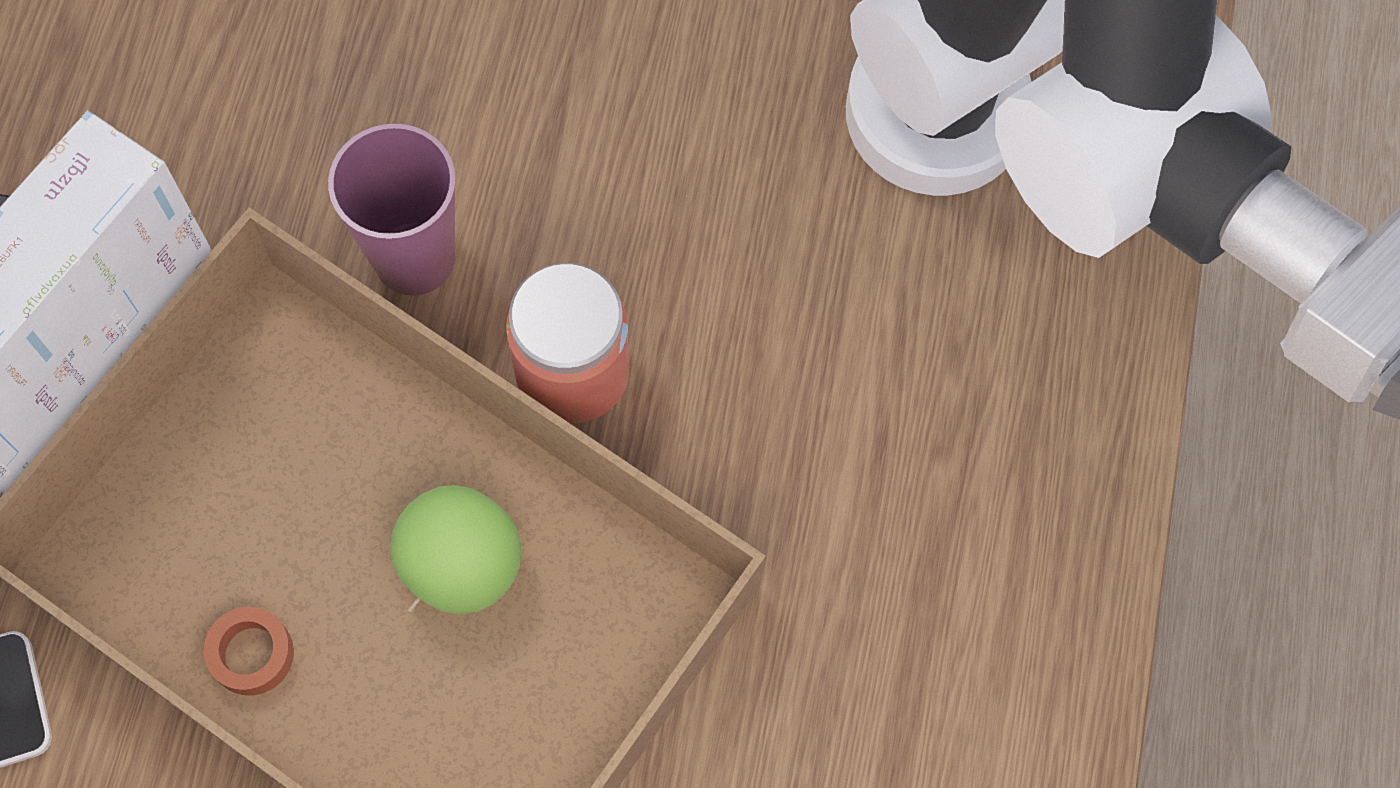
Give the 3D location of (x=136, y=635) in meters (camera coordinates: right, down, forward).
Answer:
(-0.338, 0.145, 1.173)

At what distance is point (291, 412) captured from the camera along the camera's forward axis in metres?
1.221

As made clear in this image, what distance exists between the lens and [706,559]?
1195mm

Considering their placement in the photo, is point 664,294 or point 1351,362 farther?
point 664,294

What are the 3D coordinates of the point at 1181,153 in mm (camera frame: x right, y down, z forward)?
(229, -114, 930)

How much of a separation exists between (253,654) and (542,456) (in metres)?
0.211

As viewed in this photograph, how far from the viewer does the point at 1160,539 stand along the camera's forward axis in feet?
3.965

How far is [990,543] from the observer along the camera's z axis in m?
1.206

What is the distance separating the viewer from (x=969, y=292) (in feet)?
4.137

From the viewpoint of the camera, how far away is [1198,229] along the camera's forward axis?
0.933 meters

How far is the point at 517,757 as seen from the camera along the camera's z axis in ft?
3.783

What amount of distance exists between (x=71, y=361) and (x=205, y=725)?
0.221 meters

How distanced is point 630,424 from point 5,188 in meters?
0.438

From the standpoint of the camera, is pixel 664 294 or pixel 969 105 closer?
pixel 969 105

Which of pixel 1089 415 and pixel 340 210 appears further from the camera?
pixel 1089 415

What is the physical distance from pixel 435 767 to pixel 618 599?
0.147m

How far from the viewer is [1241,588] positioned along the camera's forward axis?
1.909 metres
